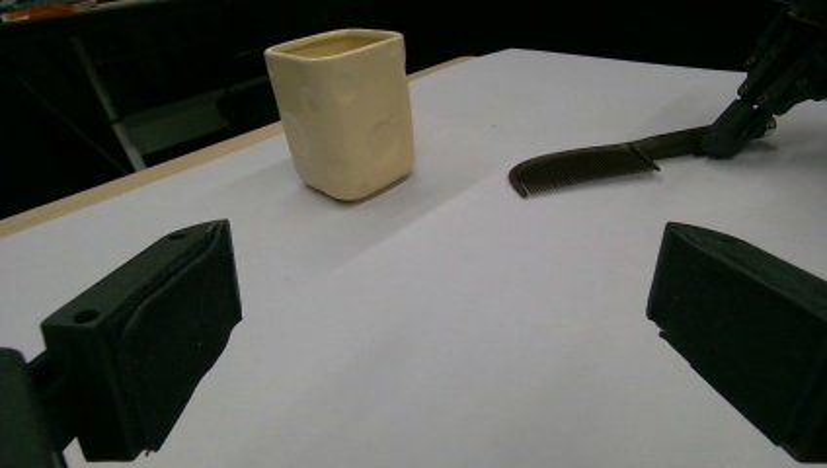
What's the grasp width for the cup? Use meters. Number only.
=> 0.10
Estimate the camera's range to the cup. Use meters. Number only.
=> 0.27
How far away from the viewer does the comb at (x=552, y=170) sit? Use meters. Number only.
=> 0.34
